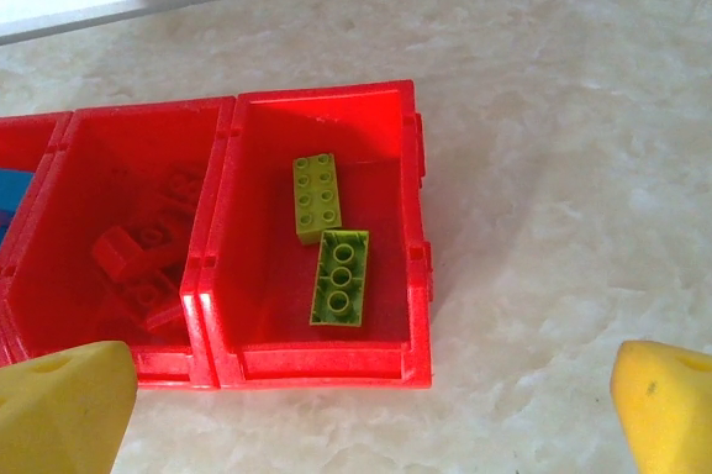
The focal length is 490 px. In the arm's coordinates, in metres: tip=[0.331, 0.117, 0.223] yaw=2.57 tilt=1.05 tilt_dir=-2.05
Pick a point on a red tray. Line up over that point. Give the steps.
Red tray: at (238, 331)
Where the gripper would land: (432, 457)
Gap right in the picture ≈ -0.104 m
Gap up in the picture ≈ 0.062 m
Picture right, in the arm's axes = (cos(yaw), sin(yaw)) = (cos(2.57), sin(2.57)) = (-0.841, 0.541)
Picture up, in the arm's axes = (-sin(yaw), cos(yaw)) = (-0.541, -0.841)
Move = gap right × picture right + gap up × picture up = -0.104 × (-0.841, 0.541) + 0.062 × (-0.541, -0.841) = (0.054, -0.108) m
Goal = tip + move = (0.331, 0.117) + (0.054, -0.108) = (0.385, 0.009) m
Length of the move = √(0.054² + (-0.108)²) = 0.121 m
Already lined up (within 0.02 m)? 0.121 ≥ 0.02, so no
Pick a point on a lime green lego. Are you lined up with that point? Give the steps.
Lime green lego: at (337, 306)
Where the gripper would land: (432, 457)
Gap right in the picture ≈ -0.052 m
Gap up in the picture ≈ 0.083 m
Picture right, in the arm's axes = (cos(yaw), sin(yaw)) = (cos(2.57), sin(2.57)) = (-0.841, 0.541)
Picture up, in the arm's axes = (-sin(yaw), cos(yaw)) = (-0.541, -0.841)
Move = gap right × picture right + gap up × picture up = -0.052 × (-0.841, 0.541) + 0.083 × (-0.541, -0.841) = (-0.001, -0.098) m
Goal = tip + move = (0.331, 0.117) + (-0.001, -0.098) = (0.330, 0.019) m
Length of the move = √((-0.001)² + (-0.098)²) = 0.098 m
Lined up (within 0.02 m)? 0.098 ≥ 0.02, so no
